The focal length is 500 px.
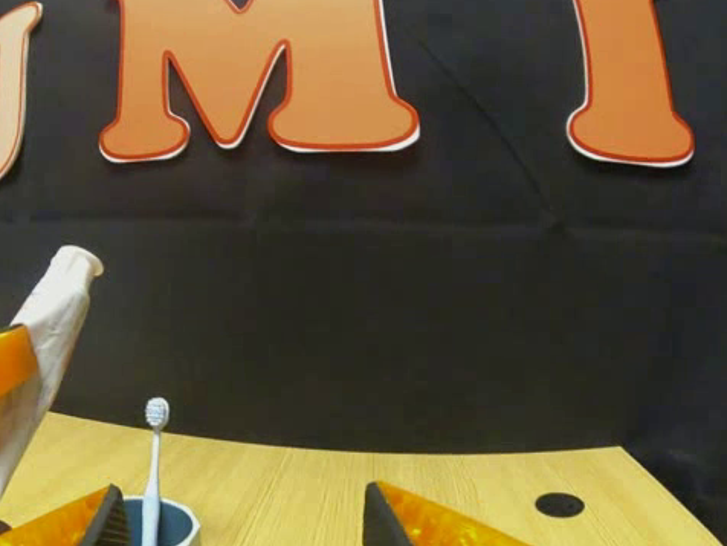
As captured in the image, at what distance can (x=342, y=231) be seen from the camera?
1.661 ft

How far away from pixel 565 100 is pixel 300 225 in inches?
12.73

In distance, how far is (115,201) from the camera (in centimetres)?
52.8

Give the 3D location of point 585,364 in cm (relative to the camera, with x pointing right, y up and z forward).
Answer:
(26.1, -11.3, 51.1)

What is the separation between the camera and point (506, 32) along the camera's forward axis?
43.6 cm

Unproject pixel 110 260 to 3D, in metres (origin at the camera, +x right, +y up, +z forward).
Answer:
(-0.311, 0.019, 0.546)

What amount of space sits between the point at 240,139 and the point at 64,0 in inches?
14.64

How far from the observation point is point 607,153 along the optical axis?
450 millimetres

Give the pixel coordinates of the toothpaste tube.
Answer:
(55, 329)

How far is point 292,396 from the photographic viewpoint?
0.56 metres

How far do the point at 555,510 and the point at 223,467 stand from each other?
382 mm

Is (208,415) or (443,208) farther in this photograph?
(208,415)

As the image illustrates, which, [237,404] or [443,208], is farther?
[237,404]

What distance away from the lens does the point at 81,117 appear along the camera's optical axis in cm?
50.9

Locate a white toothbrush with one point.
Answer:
[155,458]

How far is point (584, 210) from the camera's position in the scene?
0.47 meters

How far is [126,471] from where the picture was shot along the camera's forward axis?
0.46 m

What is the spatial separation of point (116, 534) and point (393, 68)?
1.593 feet

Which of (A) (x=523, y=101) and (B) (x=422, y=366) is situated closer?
(A) (x=523, y=101)
